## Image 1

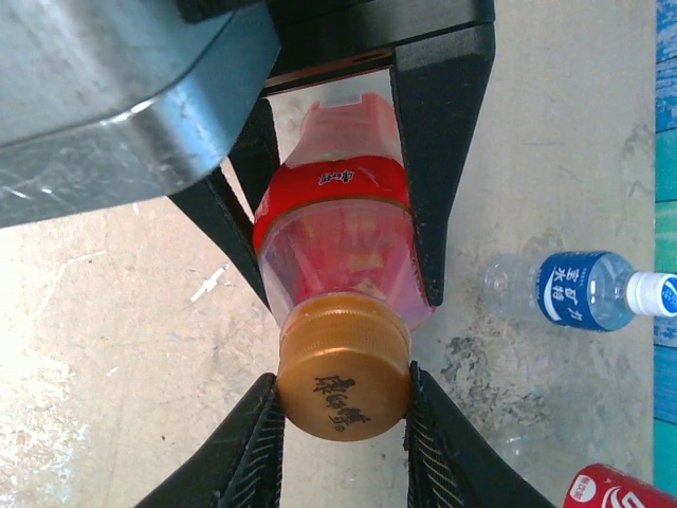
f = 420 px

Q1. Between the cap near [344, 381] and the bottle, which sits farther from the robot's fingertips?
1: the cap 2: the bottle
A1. 2: the bottle

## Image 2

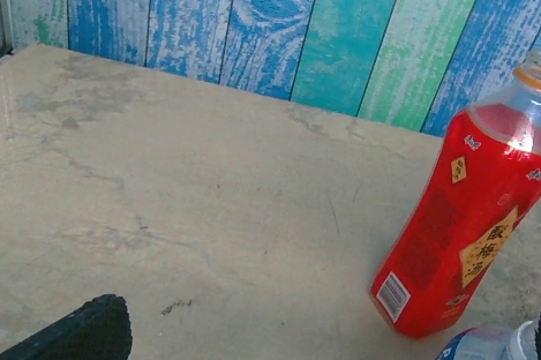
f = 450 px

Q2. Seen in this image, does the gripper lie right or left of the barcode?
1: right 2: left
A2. 2: left

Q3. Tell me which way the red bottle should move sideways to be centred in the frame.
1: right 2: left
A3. 2: left

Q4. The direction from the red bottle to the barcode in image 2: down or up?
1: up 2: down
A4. 2: down

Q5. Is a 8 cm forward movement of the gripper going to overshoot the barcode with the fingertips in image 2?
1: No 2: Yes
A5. 1: No

